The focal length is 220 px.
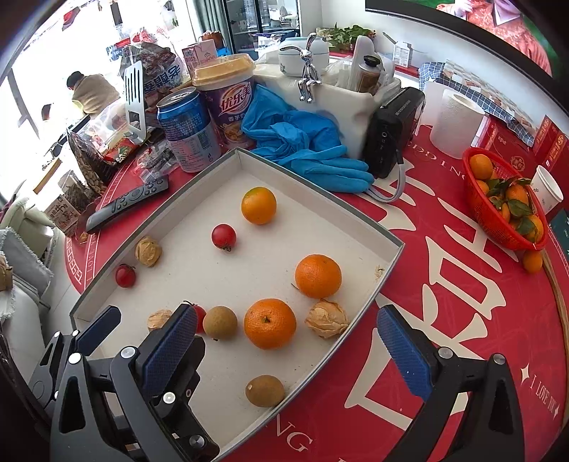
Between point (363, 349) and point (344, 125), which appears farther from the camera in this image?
point (344, 125)

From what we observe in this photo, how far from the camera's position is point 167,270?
7.90 inches

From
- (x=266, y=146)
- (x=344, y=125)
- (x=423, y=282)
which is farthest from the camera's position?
(x=266, y=146)

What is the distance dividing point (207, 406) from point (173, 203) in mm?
199

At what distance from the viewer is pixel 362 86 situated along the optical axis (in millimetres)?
173

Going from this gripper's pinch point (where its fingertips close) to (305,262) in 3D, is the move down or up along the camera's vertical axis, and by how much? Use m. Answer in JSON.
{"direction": "up", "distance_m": 0.022}

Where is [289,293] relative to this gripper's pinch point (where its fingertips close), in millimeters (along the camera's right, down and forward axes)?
(1, 5, 52)

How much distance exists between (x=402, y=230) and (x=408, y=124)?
0.129 m

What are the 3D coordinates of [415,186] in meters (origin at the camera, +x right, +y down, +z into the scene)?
(0.164, -0.072, 0.237)

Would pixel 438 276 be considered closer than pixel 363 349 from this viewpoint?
No

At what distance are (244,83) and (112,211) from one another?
24.8 centimetres

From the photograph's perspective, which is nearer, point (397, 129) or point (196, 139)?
point (397, 129)

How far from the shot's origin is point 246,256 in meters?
0.202

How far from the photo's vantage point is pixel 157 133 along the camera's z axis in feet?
1.144

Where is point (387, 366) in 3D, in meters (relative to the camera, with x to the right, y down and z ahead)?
(0.081, 0.100, 0.144)

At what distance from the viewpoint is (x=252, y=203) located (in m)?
0.195

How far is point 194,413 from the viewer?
0.131 meters

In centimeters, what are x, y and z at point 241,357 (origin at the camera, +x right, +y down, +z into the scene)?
(-3.6, 9.1, 15.6)

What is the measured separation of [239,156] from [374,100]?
6.67 inches

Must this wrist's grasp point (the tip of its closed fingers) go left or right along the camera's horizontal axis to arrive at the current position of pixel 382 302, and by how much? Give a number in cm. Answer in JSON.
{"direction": "right", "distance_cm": 8.1}

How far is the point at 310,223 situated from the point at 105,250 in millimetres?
279

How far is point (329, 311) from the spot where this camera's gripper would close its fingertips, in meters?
0.035

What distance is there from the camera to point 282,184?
22.7 cm

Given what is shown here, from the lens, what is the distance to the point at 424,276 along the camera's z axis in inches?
7.04

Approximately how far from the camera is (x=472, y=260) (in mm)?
179

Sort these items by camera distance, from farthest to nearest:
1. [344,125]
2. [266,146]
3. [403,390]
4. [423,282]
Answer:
1. [266,146]
2. [344,125]
3. [423,282]
4. [403,390]

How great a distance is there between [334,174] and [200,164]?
17.4 centimetres
